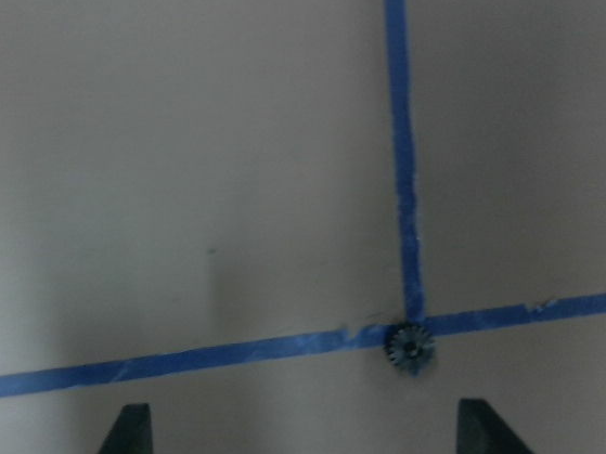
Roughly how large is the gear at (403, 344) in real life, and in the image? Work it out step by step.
True size ≈ 2.5 cm
Opposite edges: (387, 336), (432, 358)
Size in pixels = √((432 − 387)² + (358 − 336)²) = 50 px
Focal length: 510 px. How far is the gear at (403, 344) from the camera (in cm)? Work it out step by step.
Depth = focal length × true size ÷ size in pixels = 510 × 2.5 ÷ 50 = 25.5 cm
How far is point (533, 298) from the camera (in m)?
0.246
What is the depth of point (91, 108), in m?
0.223
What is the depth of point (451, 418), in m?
0.251
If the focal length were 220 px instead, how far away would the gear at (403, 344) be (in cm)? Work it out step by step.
Depth = focal length × true size ÷ size in pixels = 220 × 2.5 ÷ 50 = 11.0 cm
